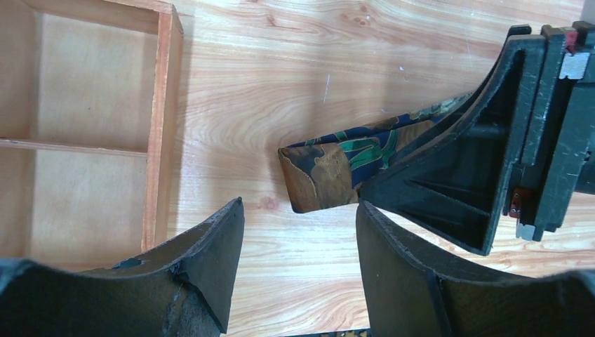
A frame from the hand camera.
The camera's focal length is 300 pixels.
Verify: the point at column 537, row 258 has smaller depth from the camera than the point at column 48, row 175. Format: JSON Answer: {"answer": false}
how far is the point at column 320, row 13 from the point at column 48, row 175 in real life
Report lengths in cm. Roughly is fine. Format: JSON Answer: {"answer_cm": 23}
I want to know how far the point at column 112, row 159 is from the camera. Report lengths in cm. Roughly is fine. Format: JSON Answer: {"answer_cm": 21}
